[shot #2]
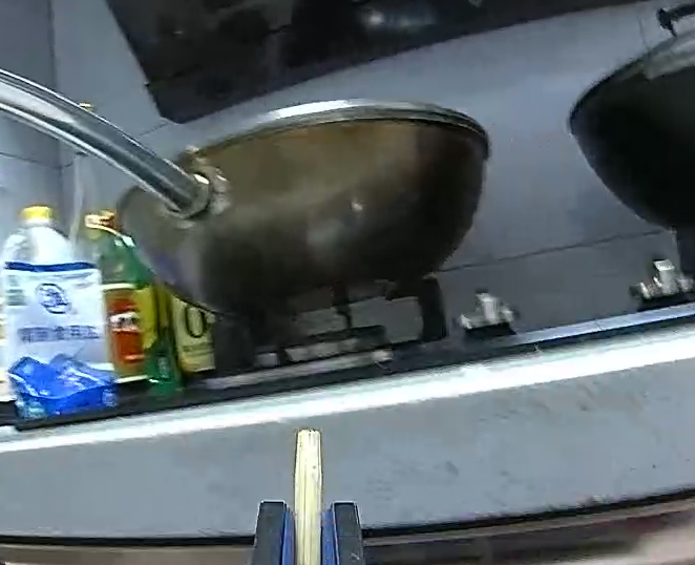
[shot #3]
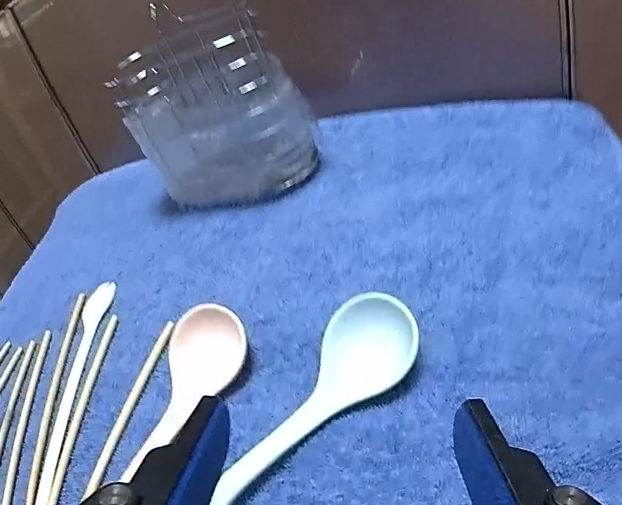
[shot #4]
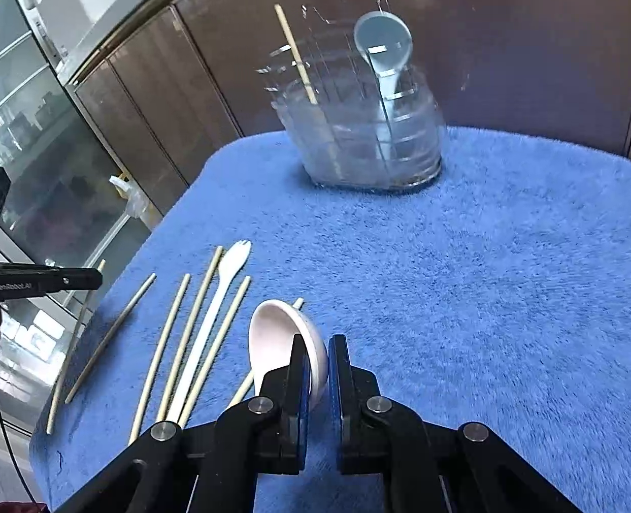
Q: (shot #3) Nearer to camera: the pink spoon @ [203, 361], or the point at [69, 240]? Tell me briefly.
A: The pink spoon @ [203, 361].
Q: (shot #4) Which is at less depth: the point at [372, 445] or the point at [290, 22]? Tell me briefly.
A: Closer: the point at [372, 445]
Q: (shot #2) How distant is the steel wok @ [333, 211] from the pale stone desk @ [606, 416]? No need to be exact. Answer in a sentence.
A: I'd say 12 in.
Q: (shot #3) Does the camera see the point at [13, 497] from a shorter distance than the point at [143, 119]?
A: Yes
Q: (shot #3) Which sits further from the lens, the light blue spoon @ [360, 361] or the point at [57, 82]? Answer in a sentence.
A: The point at [57, 82] is further.
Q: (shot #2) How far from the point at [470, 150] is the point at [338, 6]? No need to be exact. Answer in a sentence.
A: It's about 15 in.
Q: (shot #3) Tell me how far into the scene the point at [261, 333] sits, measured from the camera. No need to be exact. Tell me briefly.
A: 10 in, roughly.
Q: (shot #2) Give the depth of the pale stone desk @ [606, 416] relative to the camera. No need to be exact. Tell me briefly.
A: Roughly 7 in from the viewpoint.
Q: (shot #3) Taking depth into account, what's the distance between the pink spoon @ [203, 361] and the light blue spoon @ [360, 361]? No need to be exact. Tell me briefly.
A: Estimated: 3 in.
